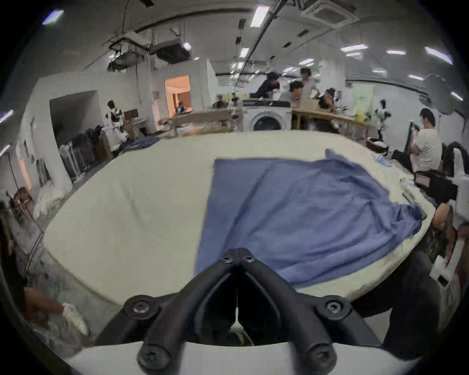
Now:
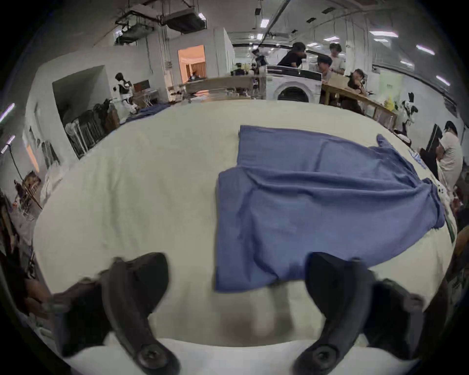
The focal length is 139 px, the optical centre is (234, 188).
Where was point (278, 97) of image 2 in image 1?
[254, 126]
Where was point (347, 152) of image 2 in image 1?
[289, 169]
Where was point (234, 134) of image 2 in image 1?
[210, 166]
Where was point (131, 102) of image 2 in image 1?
[122, 131]
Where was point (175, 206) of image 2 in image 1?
[174, 207]
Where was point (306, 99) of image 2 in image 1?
[279, 126]
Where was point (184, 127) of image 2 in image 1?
[175, 160]
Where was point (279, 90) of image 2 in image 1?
[255, 120]
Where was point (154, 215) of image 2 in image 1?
[162, 212]
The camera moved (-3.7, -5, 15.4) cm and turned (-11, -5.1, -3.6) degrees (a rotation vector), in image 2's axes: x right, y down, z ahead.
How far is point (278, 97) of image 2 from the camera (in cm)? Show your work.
Same point in image 1: (254, 126)
Lens distortion: too large to triangulate
Depth by eye ≈ 115.6 cm
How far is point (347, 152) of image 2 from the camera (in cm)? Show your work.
Same point in image 1: (289, 169)
Lens distortion: too large to triangulate
Depth by eye ≈ 24.7 cm
